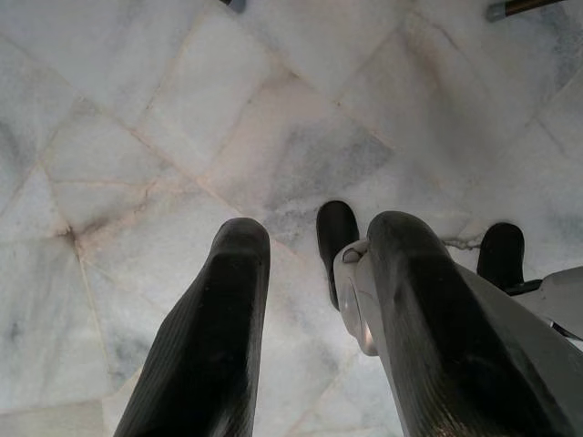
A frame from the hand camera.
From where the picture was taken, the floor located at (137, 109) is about 64.8 cm away.
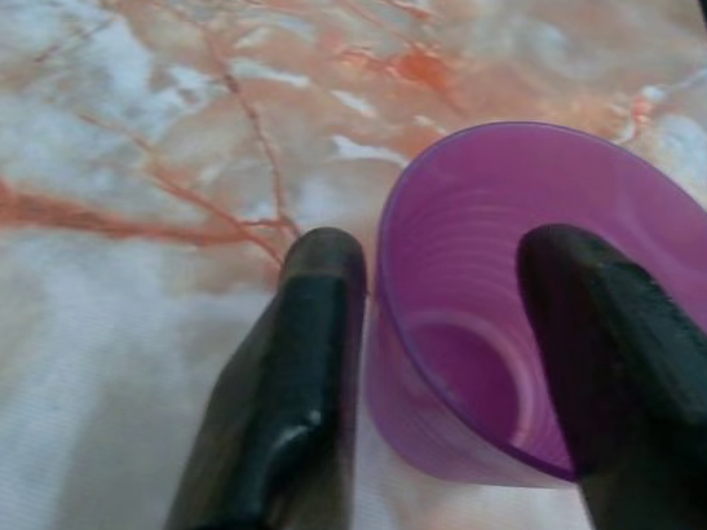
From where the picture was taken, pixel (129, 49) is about 23.7 cm away.
